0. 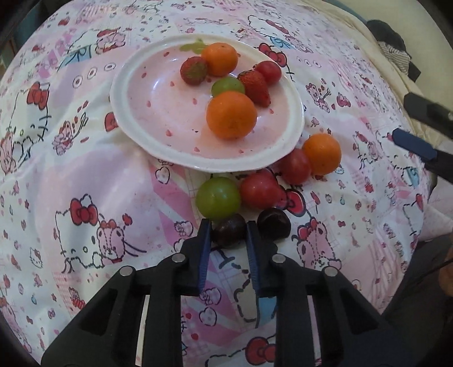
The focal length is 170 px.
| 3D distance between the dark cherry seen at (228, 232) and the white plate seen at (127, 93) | 148mm |
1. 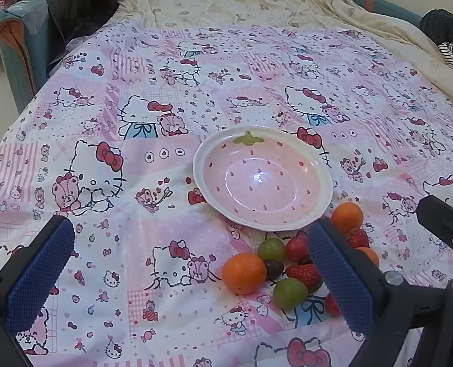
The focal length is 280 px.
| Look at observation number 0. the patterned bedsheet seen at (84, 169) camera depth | 99mm |
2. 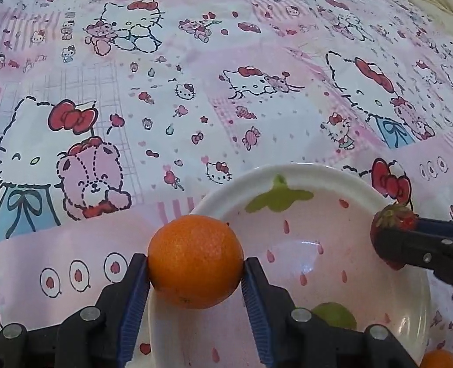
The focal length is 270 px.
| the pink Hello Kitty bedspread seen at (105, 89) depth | 203mm |
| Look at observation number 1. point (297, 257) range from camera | 300mm |
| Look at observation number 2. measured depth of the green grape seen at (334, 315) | 139mm |
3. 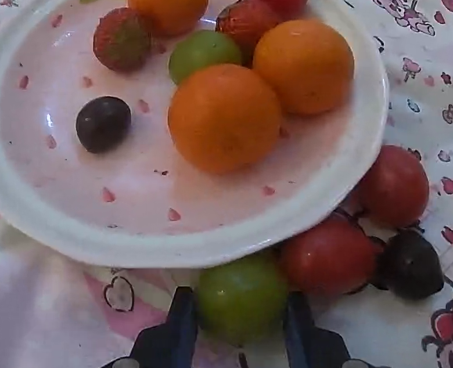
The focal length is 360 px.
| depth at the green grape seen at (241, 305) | 106mm |
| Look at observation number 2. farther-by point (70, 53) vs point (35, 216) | 84mm |
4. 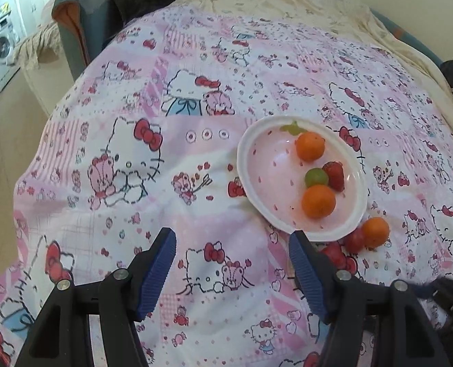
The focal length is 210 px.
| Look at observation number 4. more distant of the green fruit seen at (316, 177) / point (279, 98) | point (279, 98) |
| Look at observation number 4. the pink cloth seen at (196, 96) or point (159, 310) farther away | the pink cloth seen at (196, 96) |
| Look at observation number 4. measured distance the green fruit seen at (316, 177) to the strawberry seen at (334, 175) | 33mm |
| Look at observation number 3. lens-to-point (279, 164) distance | 149mm |
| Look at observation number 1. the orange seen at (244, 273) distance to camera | 263mm |
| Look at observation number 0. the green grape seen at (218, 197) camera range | 118mm |
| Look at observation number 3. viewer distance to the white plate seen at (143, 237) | 118mm |
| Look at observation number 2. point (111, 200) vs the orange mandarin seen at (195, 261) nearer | the orange mandarin seen at (195, 261) |
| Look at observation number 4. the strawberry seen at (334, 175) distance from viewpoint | 268mm |
